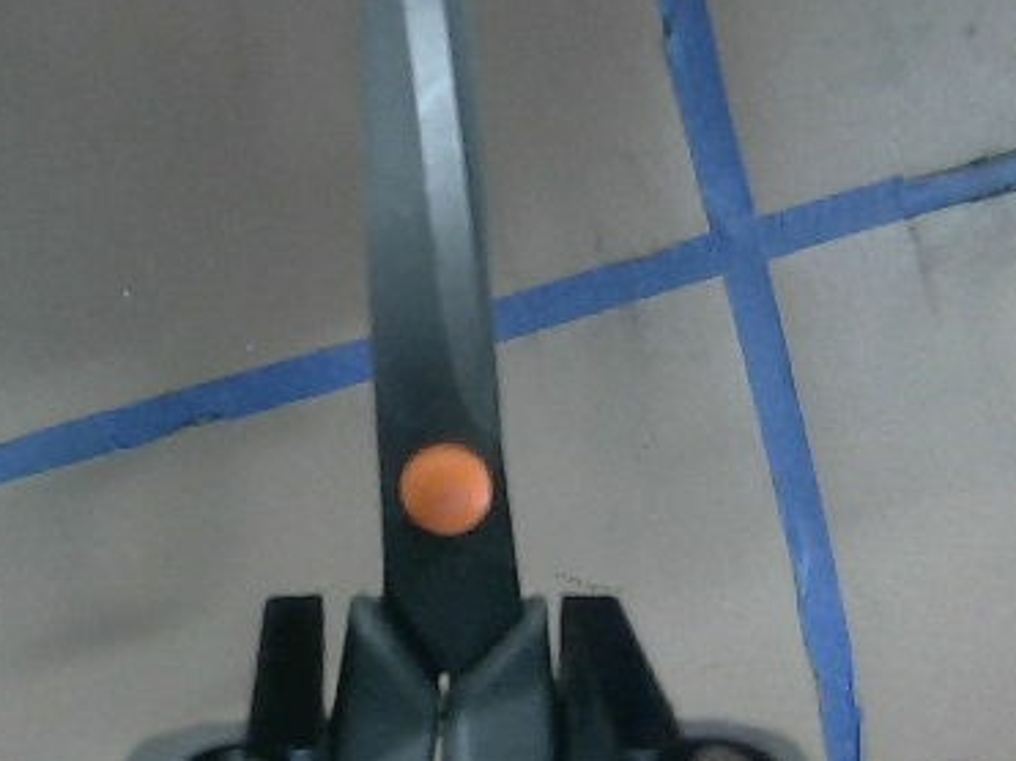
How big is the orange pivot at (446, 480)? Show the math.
True size ≈ 1.0 cm
Opposite edges: (446, 444), (446, 535)
Apparent size = 535 − 444 = 91 px
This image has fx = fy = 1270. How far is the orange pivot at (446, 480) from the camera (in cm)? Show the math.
Depth = focal length × true size / apparent size = 1270 × 1.0 / 91 = 14.0 cm
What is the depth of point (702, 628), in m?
0.30
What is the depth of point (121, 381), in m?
0.28
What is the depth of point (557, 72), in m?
0.27
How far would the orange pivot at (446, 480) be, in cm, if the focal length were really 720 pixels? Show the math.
Depth = focal length × true size / apparent size = 720 × 1.0 / 91 = 7.9 cm
